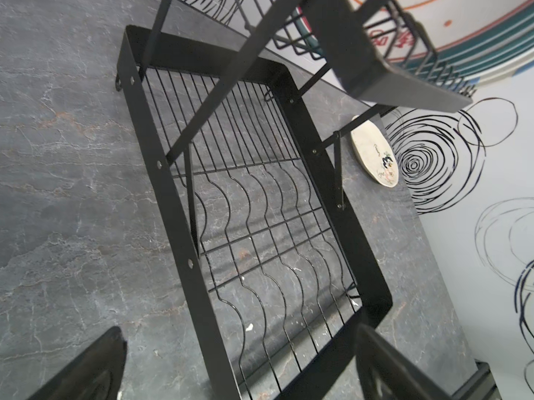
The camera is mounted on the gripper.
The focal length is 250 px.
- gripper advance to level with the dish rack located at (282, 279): 203 millimeters
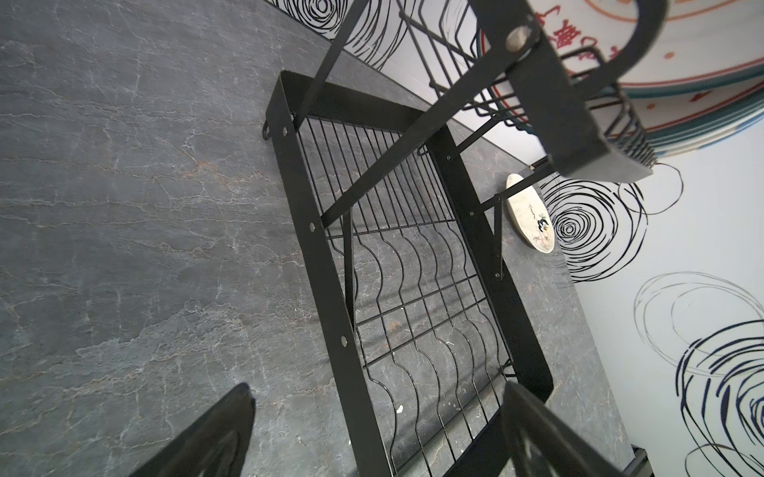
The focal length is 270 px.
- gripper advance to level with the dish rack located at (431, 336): 199 millimeters
